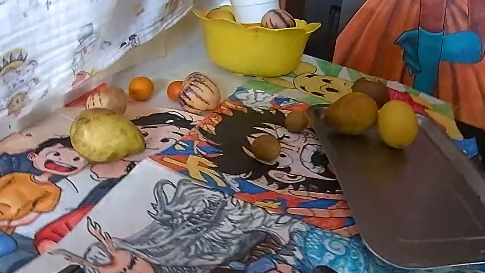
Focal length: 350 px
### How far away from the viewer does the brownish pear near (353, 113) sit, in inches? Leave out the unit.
15.3

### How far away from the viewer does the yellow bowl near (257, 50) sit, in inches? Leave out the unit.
20.2

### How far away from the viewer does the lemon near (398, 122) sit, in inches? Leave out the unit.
14.2

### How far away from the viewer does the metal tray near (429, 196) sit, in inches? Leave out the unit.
12.3

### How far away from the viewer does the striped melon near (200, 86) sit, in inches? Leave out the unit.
16.0

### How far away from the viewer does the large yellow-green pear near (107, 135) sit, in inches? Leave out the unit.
12.0

